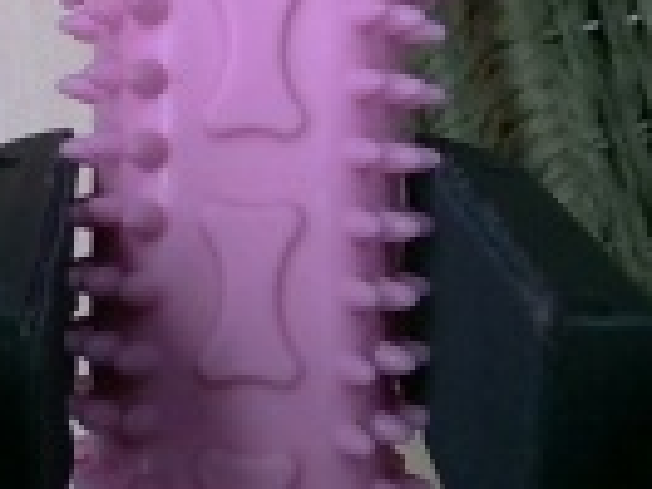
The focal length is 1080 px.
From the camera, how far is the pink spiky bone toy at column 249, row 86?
7.5 cm
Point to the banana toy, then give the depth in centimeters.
This photo doesn't show any banana toy.
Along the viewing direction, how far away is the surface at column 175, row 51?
7.6 cm
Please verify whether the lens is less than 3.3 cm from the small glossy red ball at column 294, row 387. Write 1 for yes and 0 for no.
There isn't a small glossy red ball in this view.
